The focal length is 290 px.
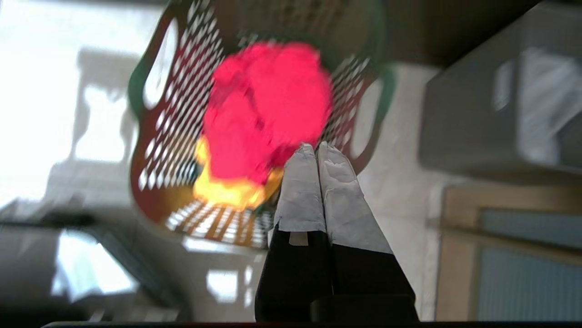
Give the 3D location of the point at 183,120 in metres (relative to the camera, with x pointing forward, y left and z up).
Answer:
(0.468, 0.171, 0.071)

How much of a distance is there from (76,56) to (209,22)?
37.6 centimetres

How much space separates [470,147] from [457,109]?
10.0 centimetres

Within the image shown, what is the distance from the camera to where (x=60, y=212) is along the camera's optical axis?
60.6cm

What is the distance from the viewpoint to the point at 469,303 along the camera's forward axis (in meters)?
0.622

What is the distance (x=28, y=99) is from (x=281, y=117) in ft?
1.808

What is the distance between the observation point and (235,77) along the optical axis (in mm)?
558

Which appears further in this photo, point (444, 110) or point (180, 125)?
point (444, 110)

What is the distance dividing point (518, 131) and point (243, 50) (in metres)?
0.499

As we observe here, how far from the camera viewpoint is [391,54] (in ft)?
2.235

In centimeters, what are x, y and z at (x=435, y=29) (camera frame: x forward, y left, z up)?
(57.0, -28.6, 26.5)

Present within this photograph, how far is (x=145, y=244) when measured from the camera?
624 mm

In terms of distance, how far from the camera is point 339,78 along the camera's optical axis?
21.10 inches

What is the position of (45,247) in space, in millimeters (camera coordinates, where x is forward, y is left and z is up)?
(402, 337, -114)

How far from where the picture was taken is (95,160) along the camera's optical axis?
0.625 meters

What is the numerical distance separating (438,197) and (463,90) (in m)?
0.280

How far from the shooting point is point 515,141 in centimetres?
44.6

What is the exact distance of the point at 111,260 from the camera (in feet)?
1.359

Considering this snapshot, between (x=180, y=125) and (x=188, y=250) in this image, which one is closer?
(x=180, y=125)

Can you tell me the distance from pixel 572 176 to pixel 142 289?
0.681 m

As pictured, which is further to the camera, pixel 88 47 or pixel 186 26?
pixel 88 47
